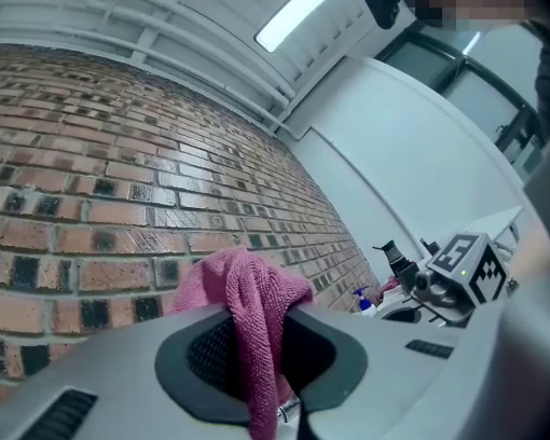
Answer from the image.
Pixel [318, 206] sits 116.0 centimeters from the camera.
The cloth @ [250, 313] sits 8.0 centimeters from the camera.
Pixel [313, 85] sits 155.6 centimeters from the camera.
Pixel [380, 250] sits 120.7 centimeters from the camera.
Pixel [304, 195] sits 106.8 centimeters from the camera.
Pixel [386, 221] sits 119.2 centimeters from the camera.
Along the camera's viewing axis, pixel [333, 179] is 150.2 centimeters out.
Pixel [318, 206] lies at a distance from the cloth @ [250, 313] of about 113.7 centimeters.
